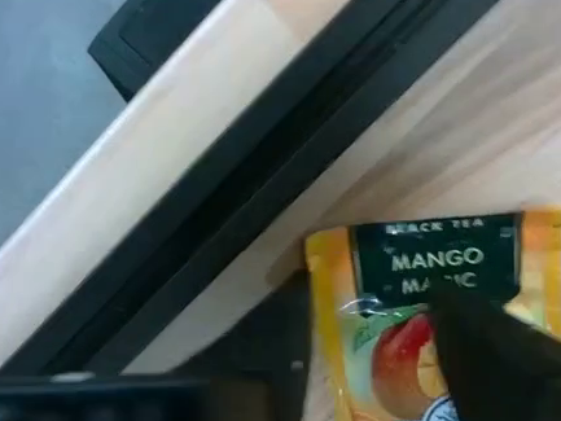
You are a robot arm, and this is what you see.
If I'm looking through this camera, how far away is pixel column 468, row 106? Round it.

Close to 0.08 metres.

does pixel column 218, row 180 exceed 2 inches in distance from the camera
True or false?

true

